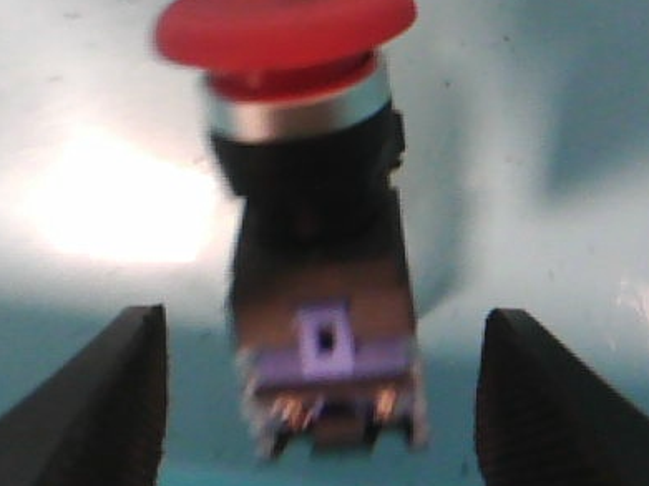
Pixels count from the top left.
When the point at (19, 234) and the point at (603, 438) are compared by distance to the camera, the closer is the point at (603, 438).
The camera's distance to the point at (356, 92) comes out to 0.114 m.
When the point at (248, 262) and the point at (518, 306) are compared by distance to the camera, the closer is the point at (248, 262).
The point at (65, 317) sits 0.176 m from the camera.
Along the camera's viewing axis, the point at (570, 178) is 0.159 m out.
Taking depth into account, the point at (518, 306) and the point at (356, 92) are 0.075 m apart.
